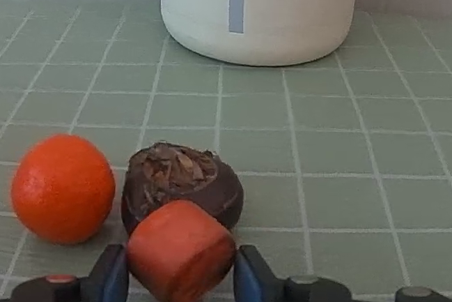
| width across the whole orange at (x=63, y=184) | 1.4 inches |
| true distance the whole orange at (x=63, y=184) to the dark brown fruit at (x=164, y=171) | 1.4 inches |
